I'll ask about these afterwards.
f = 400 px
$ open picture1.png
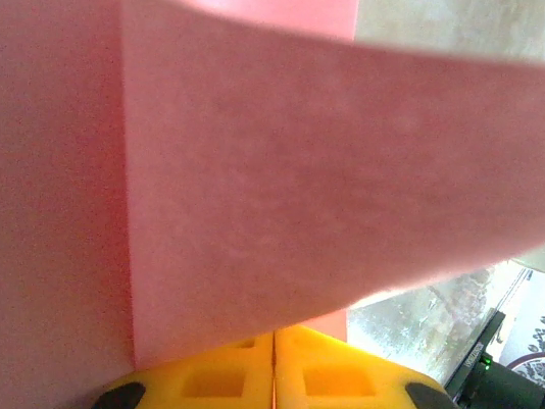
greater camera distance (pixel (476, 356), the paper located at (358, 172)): Pixel (476, 356).
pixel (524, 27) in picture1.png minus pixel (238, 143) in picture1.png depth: 10.6 cm.
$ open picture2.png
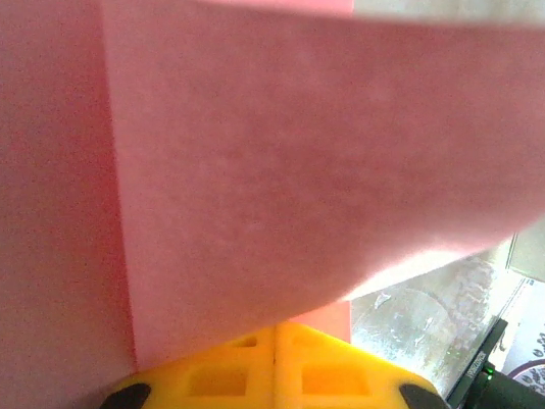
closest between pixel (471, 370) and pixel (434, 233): Pixel (434, 233).
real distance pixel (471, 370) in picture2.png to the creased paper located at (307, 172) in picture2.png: 41.0 cm.
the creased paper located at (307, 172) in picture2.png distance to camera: 6.7 cm.
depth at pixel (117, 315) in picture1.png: 6.2 cm.
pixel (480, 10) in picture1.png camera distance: 12.6 cm.
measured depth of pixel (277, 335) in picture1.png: 8.3 cm.
